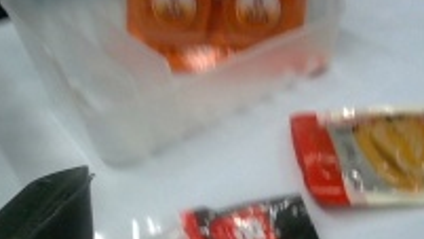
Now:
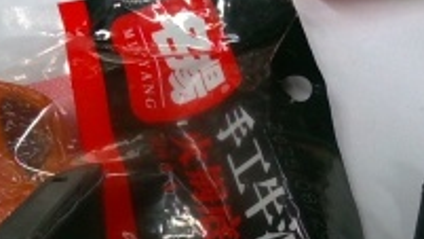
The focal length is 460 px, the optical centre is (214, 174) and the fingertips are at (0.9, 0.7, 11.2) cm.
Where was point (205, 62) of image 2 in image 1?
out of view
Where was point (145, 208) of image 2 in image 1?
out of view
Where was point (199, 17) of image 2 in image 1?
[258, 222]
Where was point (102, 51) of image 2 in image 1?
out of view
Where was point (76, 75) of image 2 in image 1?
out of view
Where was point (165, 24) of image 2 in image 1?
[240, 225]
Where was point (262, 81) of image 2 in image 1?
out of view
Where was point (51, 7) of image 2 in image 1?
[176, 214]
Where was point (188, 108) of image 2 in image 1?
out of view
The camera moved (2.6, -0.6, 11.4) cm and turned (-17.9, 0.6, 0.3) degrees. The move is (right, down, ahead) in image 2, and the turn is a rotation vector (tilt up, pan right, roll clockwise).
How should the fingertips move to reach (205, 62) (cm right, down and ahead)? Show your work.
Match in image 1: out of view, so can't triangulate
Depth by eye ≈ 12.6 cm
Right of the camera = (x - centre x) · depth / focal length = (205 - 214) · 12.6 / 460 = -0.2 cm
Down from the camera = (y - centre y) · depth / focal length = (62 - 174) · 12.6 / 460 = -3.1 cm
Offset = (right, down, depth) - fingertips = (-0.2, -3.1, 12.6) - (0.9, 0.7, 11.2) = (-1.1, -3.8, 1.4) cm
Between the fingers? no
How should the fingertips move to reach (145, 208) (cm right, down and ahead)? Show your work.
Match in image 1: out of view, so can't triangulate
Depth by eye ≈ 10.5 cm
Right of the camera = (x - centre x) · depth / focal length = (145 - 214) · 10.5 / 460 = -1.6 cm
Down from the camera = (y - centre y) · depth / focal length = (208 - 174) · 10.5 / 460 = 0.8 cm
Offset = (right, down, depth) - fingertips = (-1.6, 0.8, 10.5) - (0.9, 0.7, 11.2) = (-2.5, 0.1, -0.7) cm
Between the fingers? maybe
